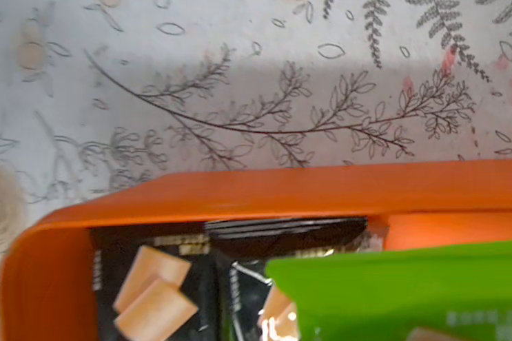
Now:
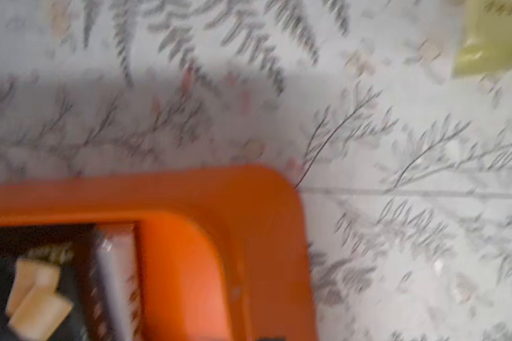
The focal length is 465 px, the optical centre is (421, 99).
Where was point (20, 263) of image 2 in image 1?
[273, 266]
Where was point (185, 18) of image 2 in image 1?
out of view
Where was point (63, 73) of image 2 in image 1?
[293, 46]
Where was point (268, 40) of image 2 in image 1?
out of view
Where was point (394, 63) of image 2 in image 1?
out of view
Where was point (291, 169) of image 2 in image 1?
out of view
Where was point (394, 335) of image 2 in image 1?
out of view
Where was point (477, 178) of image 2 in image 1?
out of view
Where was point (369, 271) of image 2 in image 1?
out of view
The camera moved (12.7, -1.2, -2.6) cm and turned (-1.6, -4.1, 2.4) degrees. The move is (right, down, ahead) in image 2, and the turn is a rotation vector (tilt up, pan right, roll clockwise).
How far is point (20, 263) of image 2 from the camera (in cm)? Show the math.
Match in image 1: (273, 266)
Lens distortion: small, but non-square pixels can throw off triangulation
Estimated depth ≈ 18.6 cm
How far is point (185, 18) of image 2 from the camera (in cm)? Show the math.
Match in image 1: out of view, so can't triangulate
Estimated depth ≈ 20.4 cm
